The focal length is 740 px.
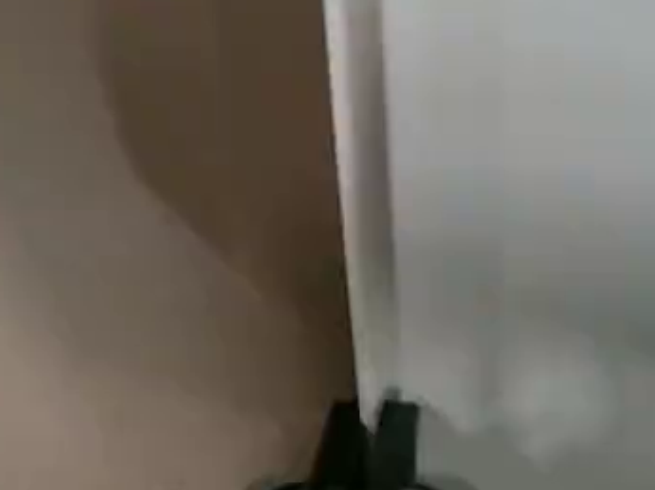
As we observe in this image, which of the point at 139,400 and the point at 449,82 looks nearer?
the point at 449,82

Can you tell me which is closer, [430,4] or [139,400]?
[430,4]

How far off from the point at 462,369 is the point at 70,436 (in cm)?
9.4

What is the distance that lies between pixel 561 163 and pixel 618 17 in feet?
0.099

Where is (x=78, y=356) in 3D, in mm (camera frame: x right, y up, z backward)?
(-54, -24, -171)

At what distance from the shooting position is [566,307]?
15.8 cm

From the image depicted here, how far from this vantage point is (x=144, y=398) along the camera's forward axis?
176 mm

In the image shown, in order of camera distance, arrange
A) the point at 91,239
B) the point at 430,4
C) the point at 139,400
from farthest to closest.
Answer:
the point at 139,400, the point at 91,239, the point at 430,4

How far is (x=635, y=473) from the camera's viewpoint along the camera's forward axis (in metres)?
0.179

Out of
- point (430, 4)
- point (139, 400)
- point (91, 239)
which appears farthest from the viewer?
point (139, 400)

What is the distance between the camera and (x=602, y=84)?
13.3cm

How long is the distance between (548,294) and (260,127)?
0.071 metres

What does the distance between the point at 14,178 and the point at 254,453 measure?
0.274 feet

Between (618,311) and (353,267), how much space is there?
0.199ft

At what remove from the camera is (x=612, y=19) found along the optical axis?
12.7cm

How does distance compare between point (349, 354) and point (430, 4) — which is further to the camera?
point (349, 354)

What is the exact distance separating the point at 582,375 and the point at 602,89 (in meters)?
0.068

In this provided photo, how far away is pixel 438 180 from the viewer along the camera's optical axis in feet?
0.479

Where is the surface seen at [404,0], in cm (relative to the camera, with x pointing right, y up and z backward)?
(1.4, 4.4, -12.9)

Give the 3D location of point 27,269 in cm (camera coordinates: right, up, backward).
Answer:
(-6.1, -0.5, -15.9)

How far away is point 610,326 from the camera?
0.160 meters

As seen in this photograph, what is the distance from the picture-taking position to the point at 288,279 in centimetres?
15.5

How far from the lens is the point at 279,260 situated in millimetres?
153
